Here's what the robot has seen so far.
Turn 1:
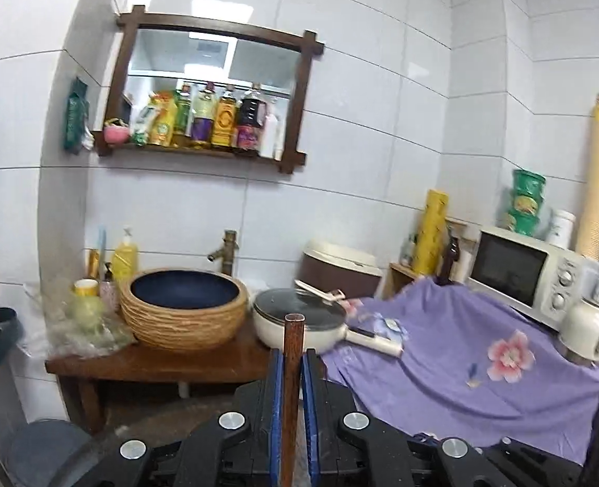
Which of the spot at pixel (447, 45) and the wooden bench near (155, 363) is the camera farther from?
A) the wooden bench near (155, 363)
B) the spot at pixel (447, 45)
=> B)
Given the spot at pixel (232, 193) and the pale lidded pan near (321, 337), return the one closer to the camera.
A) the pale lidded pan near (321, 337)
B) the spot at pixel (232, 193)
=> A)
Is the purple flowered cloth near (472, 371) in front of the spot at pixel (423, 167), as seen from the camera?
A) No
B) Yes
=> B)
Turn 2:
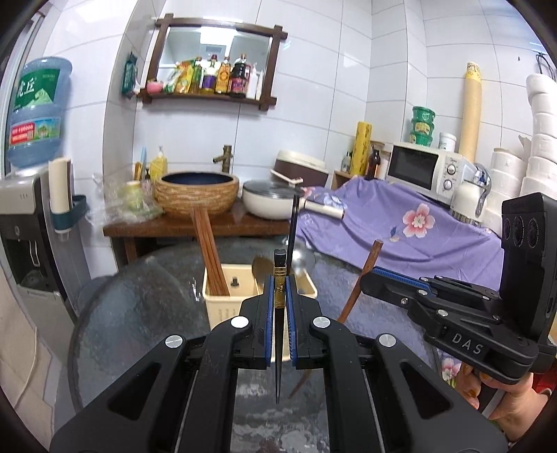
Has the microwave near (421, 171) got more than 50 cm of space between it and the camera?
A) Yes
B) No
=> A)
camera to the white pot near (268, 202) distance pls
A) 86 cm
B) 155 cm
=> A)
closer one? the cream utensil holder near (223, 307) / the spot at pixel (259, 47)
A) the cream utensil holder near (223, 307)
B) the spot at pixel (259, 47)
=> A)
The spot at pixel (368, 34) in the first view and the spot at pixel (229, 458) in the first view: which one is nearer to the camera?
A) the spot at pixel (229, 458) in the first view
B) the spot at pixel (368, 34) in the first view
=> A)
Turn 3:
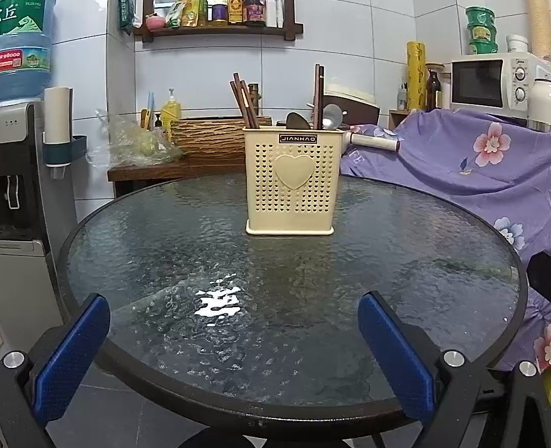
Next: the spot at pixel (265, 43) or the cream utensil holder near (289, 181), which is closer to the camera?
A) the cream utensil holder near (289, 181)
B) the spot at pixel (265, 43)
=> A)
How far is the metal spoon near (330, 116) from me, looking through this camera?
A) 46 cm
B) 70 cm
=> A)
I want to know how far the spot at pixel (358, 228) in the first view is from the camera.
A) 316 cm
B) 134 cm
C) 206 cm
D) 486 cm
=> B)
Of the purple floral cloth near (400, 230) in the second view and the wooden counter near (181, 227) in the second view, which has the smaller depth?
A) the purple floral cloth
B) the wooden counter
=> B)
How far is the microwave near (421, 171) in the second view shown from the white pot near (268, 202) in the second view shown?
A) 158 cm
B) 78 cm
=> B)
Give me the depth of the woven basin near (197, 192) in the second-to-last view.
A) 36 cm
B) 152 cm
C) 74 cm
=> C)
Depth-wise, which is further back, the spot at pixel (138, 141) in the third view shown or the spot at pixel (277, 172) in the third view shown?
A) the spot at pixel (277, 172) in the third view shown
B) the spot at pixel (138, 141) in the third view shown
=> B)
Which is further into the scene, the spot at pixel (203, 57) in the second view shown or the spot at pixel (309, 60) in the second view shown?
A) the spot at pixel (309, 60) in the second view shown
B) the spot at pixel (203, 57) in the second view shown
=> A)
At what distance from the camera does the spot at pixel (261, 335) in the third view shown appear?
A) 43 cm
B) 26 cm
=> B)
